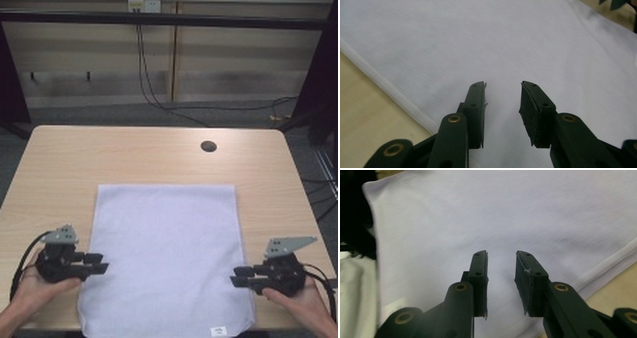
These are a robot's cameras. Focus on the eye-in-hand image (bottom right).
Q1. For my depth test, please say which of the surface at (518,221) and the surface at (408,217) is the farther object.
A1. The surface at (408,217)

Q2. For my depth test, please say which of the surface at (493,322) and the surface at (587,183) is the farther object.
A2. The surface at (587,183)

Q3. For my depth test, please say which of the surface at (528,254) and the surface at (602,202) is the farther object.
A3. The surface at (602,202)

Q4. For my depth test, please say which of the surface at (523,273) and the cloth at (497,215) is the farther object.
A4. The cloth at (497,215)

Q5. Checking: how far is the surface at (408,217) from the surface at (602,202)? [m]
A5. 0.256 m

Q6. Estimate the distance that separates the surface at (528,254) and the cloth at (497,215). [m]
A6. 0.108 m

